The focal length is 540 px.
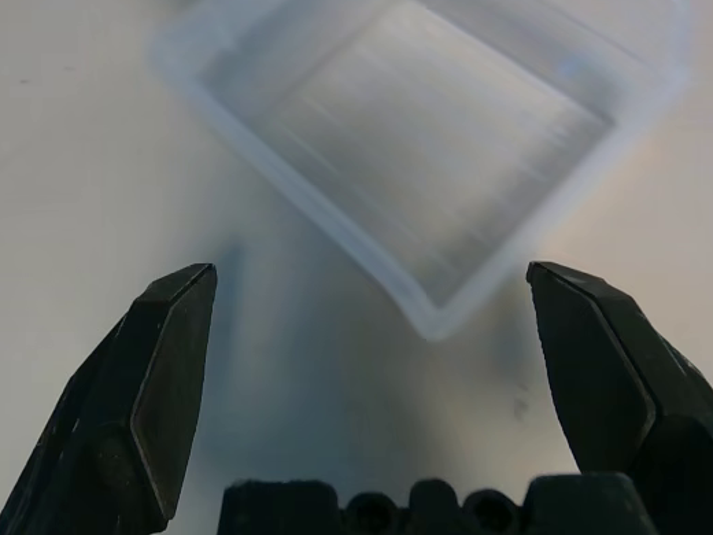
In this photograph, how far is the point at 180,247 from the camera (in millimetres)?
163

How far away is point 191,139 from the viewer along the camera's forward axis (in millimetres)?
177

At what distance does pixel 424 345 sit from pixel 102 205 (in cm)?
11.2

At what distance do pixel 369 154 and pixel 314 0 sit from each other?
0.225ft

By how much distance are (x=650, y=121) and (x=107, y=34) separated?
0.628 ft

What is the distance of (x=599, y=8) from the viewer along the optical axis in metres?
0.176

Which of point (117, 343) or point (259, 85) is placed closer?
point (117, 343)

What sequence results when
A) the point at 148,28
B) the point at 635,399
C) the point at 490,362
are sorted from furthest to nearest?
the point at 148,28
the point at 490,362
the point at 635,399

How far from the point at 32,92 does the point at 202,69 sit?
0.221 feet

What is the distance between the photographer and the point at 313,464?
5.45 inches

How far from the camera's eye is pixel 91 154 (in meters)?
0.181

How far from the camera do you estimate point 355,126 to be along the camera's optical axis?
177 millimetres

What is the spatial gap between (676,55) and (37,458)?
191 millimetres

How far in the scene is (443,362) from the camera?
5.62 inches

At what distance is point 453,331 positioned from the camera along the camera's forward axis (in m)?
0.145

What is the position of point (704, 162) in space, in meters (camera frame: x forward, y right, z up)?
(0.152, 0.096, 0.029)

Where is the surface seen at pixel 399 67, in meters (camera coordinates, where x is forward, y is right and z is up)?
(0.184, 0.015, 0.068)

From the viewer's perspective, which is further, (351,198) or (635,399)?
(351,198)

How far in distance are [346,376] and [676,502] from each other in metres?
0.081

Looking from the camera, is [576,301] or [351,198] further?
[351,198]

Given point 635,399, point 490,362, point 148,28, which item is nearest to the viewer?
point 635,399

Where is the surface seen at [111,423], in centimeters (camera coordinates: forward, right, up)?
(7.6, -3.5, -2.2)

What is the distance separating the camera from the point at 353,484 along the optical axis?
137mm
